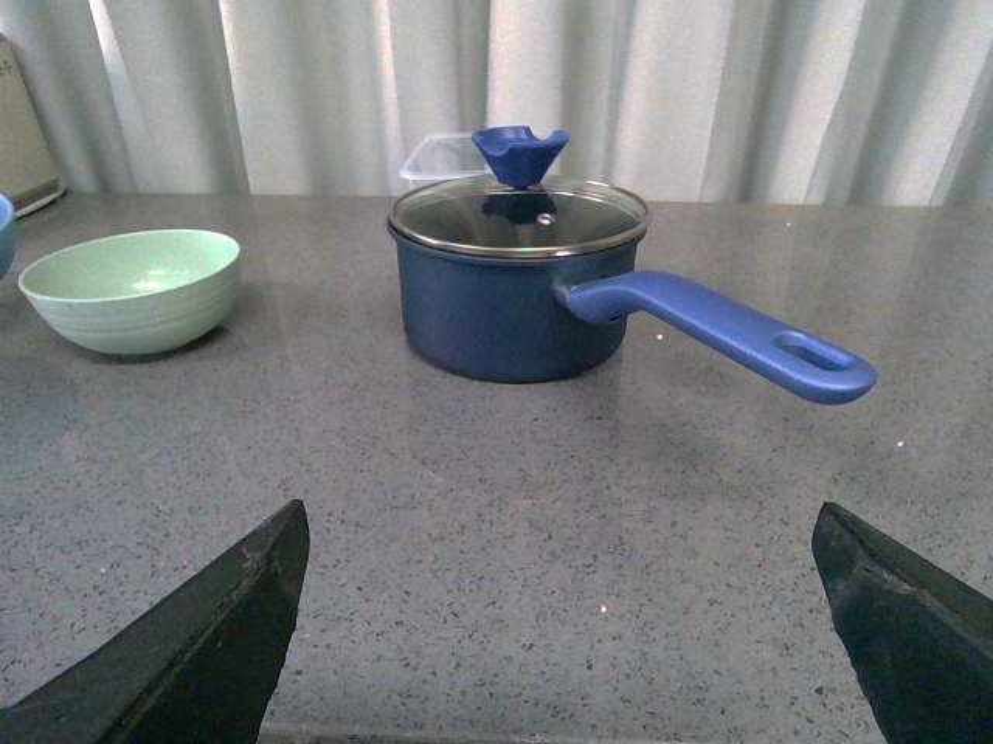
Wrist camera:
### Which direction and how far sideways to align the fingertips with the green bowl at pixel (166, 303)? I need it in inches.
8.5 to the left

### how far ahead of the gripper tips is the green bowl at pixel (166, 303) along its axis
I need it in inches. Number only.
11.1

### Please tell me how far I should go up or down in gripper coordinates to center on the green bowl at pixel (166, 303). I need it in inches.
3.2 down

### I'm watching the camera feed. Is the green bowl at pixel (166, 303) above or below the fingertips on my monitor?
above

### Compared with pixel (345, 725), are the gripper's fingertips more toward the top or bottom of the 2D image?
top

